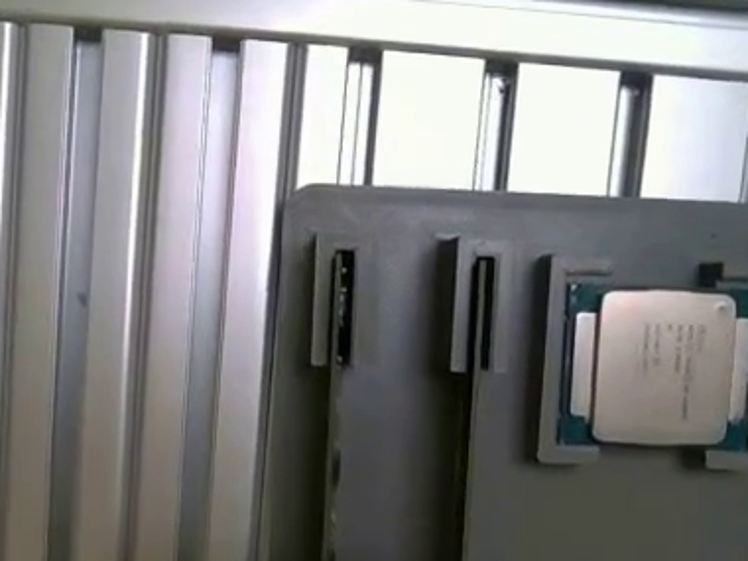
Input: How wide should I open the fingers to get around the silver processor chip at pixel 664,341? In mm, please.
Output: 39 mm.
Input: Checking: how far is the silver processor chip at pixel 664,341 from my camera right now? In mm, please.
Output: 209 mm.
